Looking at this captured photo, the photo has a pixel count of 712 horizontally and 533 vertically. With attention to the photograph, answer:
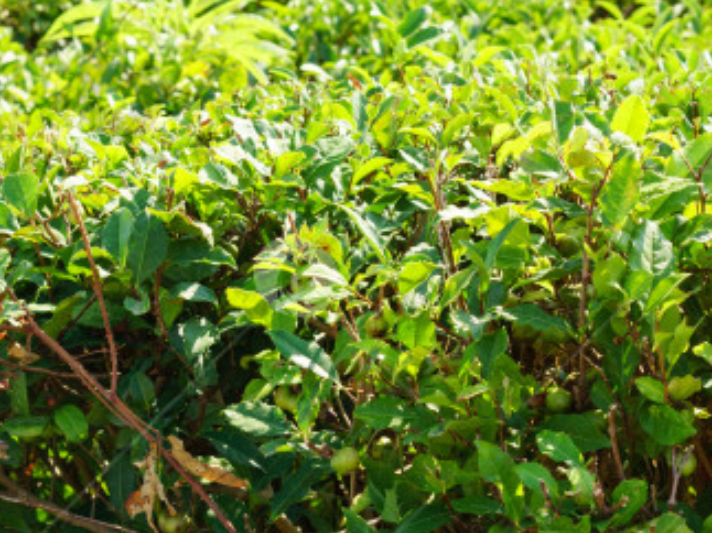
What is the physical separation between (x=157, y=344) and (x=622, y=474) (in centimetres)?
64

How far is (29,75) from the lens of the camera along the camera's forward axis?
2.99 metres

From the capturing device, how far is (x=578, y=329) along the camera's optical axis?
1.47 meters

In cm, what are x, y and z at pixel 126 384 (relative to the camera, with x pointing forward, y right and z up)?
(165, -30, -15)

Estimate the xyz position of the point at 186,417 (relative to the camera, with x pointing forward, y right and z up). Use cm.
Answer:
(167, -22, -20)

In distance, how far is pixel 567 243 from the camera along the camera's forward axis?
148 cm

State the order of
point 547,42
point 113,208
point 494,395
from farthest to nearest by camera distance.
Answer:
point 547,42 > point 113,208 > point 494,395

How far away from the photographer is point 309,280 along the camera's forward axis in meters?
1.52

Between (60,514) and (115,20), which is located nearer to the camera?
(60,514)

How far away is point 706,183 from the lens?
4.94 feet

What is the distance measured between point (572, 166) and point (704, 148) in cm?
17

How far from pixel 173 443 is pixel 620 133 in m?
0.68

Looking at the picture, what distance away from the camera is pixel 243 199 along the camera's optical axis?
1.72 meters

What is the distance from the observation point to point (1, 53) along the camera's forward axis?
10.2 ft

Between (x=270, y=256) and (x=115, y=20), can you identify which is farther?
(x=115, y=20)

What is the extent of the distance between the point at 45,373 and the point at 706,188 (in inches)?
34.9

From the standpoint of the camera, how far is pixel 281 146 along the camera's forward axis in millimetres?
1694

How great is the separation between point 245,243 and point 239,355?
0.51ft

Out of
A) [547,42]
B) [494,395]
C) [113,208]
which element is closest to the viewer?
[494,395]

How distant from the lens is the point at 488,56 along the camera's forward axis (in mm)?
2349

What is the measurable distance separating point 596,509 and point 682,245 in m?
0.32

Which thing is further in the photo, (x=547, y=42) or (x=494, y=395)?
(x=547, y=42)

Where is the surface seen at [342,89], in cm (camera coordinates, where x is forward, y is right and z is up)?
(227, -2, 33)
